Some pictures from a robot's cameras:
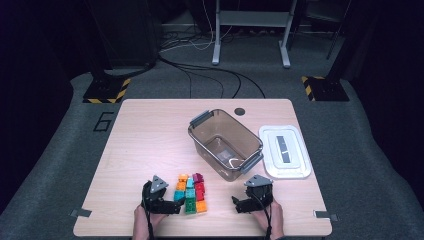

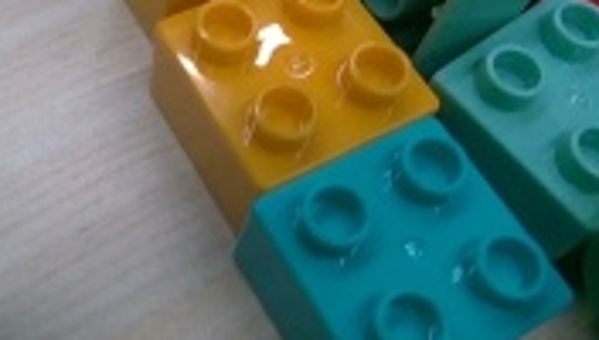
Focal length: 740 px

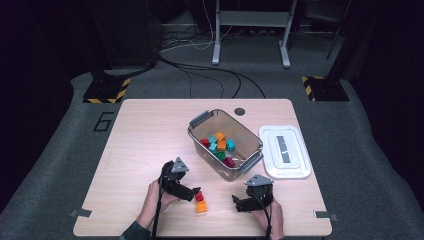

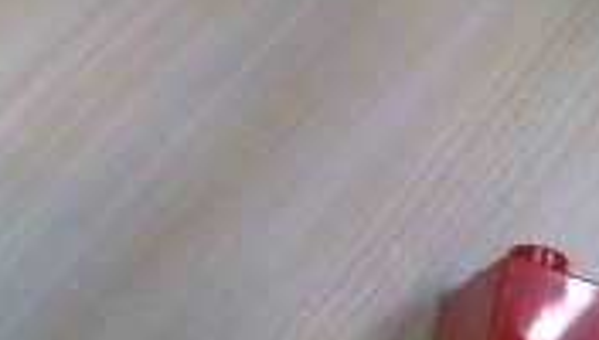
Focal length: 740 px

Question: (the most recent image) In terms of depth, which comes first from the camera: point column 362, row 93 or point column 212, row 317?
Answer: Point column 212, row 317

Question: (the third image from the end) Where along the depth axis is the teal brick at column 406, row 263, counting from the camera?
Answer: 9.7 cm

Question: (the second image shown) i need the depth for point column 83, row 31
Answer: 12.8 cm

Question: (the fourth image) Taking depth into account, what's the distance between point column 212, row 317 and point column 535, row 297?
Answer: 5.7 cm

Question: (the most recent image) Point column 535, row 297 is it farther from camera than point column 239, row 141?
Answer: Nope

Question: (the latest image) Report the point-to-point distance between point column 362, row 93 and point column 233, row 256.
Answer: 4.7 cm

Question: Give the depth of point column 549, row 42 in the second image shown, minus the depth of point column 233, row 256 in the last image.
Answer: -2.6 cm

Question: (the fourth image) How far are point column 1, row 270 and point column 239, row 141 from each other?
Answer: 5.5 cm

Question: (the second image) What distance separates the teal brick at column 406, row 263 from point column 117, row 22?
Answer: 6.9 cm

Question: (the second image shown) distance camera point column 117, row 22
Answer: 13.0 cm

